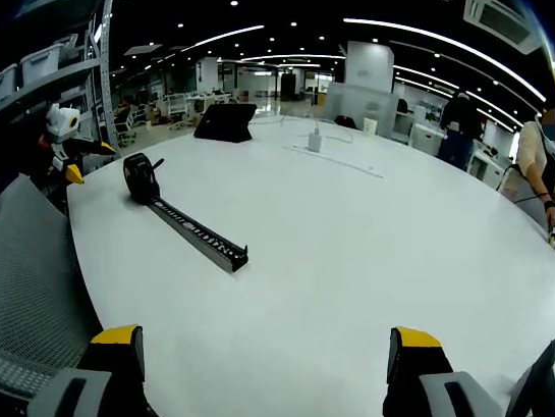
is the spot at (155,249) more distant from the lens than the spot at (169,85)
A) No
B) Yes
A
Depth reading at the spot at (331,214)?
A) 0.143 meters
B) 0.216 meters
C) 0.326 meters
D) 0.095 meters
C
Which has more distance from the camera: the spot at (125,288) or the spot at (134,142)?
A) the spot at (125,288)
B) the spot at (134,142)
B
